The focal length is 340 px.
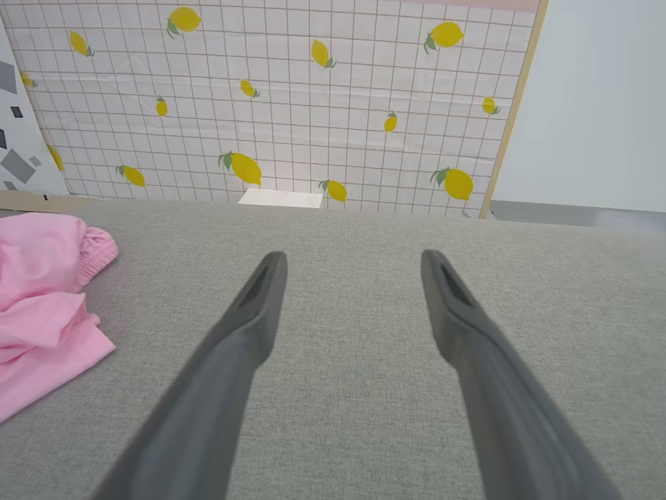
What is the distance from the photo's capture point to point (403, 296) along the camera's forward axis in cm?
29.8

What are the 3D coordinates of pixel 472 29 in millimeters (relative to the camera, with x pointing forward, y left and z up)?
(698, -303, 481)

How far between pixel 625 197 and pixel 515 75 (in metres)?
0.623

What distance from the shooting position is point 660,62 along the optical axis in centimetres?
78.7

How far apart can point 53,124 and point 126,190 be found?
0.249 m

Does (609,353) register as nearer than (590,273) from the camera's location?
Yes

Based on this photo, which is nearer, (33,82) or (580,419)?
(580,419)

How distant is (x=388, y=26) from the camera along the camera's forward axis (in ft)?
2.328

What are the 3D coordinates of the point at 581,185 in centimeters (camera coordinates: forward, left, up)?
(100.6, -77.4, 20.0)

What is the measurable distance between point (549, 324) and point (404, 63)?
68.3cm

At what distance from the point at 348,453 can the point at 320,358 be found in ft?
0.214

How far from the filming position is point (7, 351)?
217 mm

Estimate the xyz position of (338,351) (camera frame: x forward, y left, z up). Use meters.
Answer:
(0.251, -0.004, -0.074)

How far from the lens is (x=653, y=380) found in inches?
9.22

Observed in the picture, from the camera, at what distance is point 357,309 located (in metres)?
0.285

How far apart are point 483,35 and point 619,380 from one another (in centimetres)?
74.4

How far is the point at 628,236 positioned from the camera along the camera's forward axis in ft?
1.378

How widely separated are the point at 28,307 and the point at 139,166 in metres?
0.882

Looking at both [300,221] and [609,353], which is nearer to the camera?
[609,353]

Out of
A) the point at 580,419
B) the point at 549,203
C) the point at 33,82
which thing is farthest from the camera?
the point at 549,203

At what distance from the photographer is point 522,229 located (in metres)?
0.421

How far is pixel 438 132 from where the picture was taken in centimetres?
82.8

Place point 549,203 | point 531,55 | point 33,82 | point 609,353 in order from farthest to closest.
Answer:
1. point 549,203
2. point 33,82
3. point 531,55
4. point 609,353
